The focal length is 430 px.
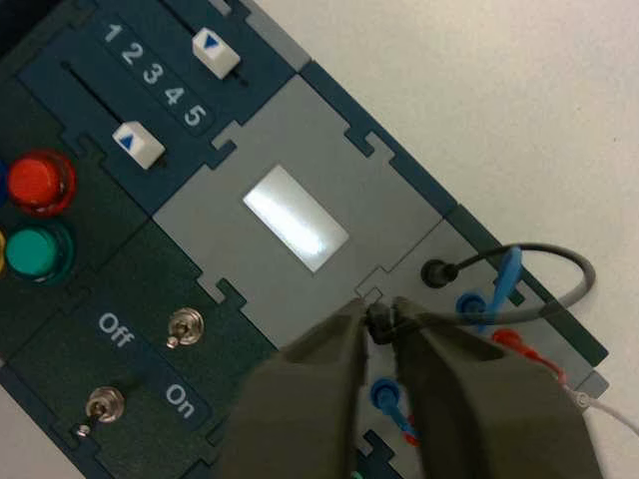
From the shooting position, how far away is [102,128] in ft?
0.705

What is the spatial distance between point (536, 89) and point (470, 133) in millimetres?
54

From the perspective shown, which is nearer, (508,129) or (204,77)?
(204,77)

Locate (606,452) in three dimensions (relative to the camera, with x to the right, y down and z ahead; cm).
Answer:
(18.9, 14.1, 26.3)

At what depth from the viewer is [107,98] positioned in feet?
0.705

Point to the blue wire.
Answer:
(507,279)

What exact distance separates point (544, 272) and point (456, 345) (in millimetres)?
212

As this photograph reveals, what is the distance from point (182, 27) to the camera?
212mm

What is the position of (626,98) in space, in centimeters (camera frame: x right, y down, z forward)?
(20.8, -9.6, 26.8)

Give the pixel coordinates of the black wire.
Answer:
(586, 271)

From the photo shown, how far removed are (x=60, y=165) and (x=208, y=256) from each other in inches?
3.29

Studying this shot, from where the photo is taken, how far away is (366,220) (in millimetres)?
200

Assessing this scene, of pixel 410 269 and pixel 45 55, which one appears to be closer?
pixel 410 269

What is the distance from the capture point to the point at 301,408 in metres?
0.073

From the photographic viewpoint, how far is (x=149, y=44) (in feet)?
0.701

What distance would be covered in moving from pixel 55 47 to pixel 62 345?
14.6 centimetres

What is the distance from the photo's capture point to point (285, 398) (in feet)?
0.248

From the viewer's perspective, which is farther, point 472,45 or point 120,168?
point 472,45

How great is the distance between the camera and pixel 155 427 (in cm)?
20.8
